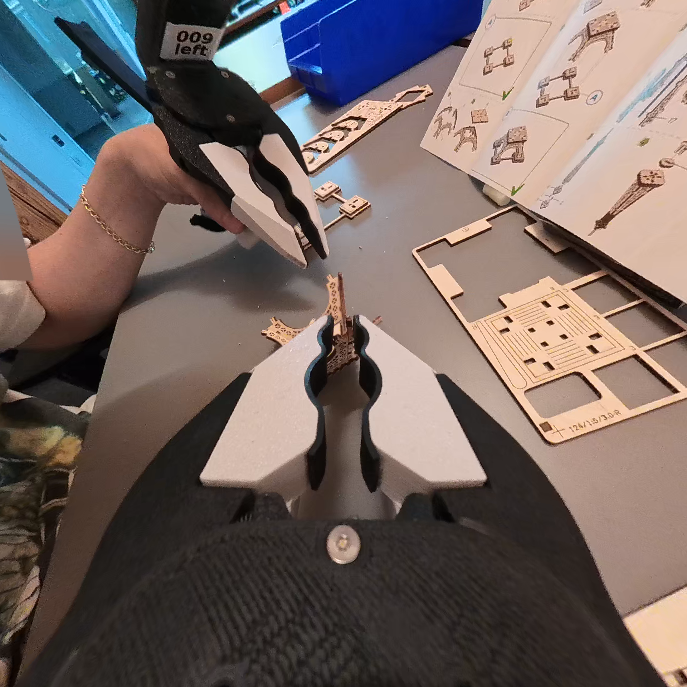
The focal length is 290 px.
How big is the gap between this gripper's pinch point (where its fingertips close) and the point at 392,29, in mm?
538

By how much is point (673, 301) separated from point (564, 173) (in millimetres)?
106

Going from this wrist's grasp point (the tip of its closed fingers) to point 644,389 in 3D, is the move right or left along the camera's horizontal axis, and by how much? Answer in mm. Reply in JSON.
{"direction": "right", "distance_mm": 145}

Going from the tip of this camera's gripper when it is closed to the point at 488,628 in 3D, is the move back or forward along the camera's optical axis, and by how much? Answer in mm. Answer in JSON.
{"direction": "back", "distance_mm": 112}

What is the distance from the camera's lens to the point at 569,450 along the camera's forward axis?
0.134 metres

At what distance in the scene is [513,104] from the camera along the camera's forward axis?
0.790ft

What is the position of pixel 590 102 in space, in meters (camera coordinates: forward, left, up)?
(0.191, -0.163, 0.159)

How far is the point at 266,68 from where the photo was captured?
2.446 ft

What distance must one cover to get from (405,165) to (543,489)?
1.126 ft

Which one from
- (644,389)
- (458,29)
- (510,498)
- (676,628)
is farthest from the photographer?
(458,29)

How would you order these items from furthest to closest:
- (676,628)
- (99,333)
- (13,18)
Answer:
(13,18) → (99,333) → (676,628)

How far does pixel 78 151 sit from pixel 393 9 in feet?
18.289

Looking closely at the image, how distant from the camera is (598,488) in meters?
0.124

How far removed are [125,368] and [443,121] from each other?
40.6cm

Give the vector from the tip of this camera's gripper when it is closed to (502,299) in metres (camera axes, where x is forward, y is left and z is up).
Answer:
(0.034, -0.103, 0.014)

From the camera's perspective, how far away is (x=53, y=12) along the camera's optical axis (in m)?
3.640

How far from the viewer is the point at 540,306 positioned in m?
0.176

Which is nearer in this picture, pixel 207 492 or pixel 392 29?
pixel 207 492

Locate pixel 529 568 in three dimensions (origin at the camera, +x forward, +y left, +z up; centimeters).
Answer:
(4.7, -3.0, -3.7)

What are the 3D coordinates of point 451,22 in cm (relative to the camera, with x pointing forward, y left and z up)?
(45.5, -17.0, 50.7)

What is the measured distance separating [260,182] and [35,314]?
0.917 ft

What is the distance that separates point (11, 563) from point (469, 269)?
1.203 feet

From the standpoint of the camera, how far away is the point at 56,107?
371.3cm

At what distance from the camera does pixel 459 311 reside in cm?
19.5

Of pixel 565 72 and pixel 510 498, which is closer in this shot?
pixel 510 498

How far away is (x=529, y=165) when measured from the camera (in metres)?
0.217

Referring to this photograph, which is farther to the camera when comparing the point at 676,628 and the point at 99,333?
the point at 99,333
